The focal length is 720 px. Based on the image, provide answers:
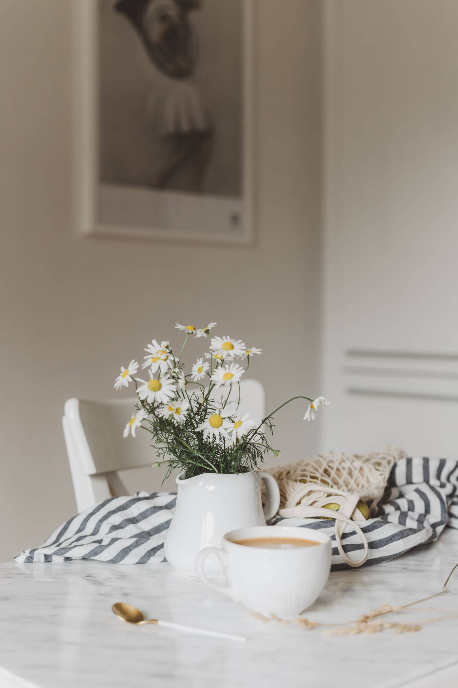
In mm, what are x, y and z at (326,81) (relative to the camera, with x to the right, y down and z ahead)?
(331, -893, 2439)

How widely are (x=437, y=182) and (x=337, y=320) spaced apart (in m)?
0.55

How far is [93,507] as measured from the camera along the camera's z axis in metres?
0.93

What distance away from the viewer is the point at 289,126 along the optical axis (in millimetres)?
2342

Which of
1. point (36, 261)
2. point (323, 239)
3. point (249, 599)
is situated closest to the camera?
point (249, 599)

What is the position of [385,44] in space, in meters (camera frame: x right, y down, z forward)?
(0.50, -0.95, 2.26)

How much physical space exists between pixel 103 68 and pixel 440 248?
1.09m

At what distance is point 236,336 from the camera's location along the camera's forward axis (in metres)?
2.20

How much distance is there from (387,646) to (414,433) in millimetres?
1722

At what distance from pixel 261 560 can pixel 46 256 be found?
134cm

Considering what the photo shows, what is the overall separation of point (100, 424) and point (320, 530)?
1.41 ft

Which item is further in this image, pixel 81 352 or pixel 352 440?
pixel 352 440

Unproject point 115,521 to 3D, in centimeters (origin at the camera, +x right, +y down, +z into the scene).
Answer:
(-14, 22, 89)

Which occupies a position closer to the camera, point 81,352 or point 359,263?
point 81,352

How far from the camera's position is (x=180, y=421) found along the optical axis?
28.0 inches

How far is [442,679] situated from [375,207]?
194 centimetres

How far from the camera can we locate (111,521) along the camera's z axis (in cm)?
89

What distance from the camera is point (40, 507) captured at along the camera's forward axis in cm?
178

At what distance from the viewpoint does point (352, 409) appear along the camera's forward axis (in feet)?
7.88

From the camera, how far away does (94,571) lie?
0.78 meters

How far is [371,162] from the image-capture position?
2.32 metres

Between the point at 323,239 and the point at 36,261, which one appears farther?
the point at 323,239

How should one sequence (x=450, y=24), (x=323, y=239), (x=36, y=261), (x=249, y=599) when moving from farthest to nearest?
(x=323, y=239) > (x=450, y=24) > (x=36, y=261) > (x=249, y=599)
